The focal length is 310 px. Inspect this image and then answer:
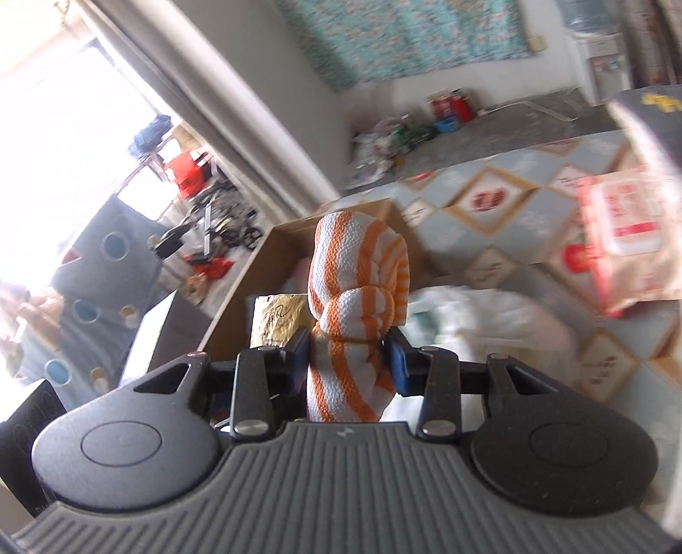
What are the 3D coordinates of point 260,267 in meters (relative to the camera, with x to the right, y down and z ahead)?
(-0.164, 0.016, 0.606)

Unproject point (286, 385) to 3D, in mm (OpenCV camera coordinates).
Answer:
(-18, 38, 90)

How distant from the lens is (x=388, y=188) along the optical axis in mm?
732

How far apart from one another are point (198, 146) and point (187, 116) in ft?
3.176

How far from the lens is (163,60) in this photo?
1.293 metres

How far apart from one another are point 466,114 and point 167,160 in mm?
2329

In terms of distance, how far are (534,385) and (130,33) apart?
2.086 m

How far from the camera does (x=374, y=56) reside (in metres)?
1.639

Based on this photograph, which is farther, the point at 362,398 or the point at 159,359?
the point at 159,359

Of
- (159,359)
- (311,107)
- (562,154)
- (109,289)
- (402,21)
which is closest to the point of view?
(562,154)

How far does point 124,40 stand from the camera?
1.133m

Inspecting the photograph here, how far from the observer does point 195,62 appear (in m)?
1.364

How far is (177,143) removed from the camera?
2569mm

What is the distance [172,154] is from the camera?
250.8 cm

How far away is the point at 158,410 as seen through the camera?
5.7 centimetres

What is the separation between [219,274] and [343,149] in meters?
1.327

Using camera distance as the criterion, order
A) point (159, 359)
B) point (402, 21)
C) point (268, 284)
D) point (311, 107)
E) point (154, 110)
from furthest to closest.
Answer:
point (154, 110), point (311, 107), point (402, 21), point (159, 359), point (268, 284)

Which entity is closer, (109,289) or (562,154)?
(562,154)

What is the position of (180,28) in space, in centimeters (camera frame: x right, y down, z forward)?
(-86.8, -122.1, 118.1)

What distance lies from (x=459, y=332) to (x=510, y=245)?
0.216 m

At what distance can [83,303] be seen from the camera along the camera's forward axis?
1.846 m

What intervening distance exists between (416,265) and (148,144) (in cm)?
235.5

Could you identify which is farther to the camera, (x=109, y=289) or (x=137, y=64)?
(x=109, y=289)
